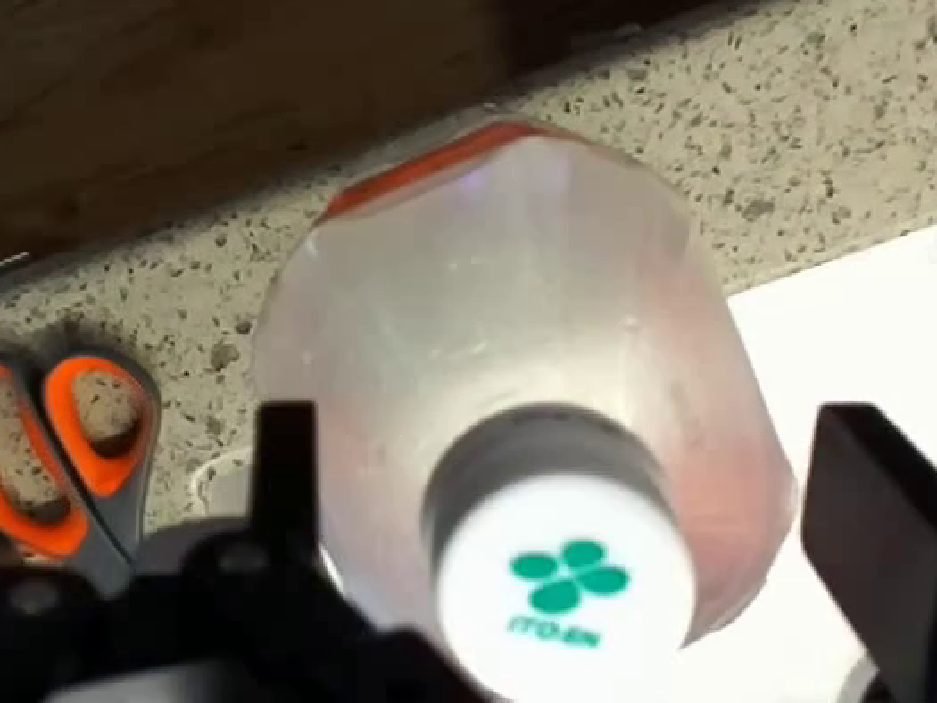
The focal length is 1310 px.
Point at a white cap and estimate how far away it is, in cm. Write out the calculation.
Location: (563, 561)
Edge pixels: (539, 405), (579, 695)
Size in pixels = sqrt((579 - 539)**2 + (695 - 405)**2) = 293 px
Physical size ~ 3.4 cm
Depth = focal length * physical size / size in pixels = 1310 * 3.4 / 293 = 15.2 cm
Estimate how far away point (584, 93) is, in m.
0.430
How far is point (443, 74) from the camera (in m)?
1.226
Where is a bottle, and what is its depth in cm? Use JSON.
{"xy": [498, 334], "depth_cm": 18.0}
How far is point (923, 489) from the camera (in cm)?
13.9
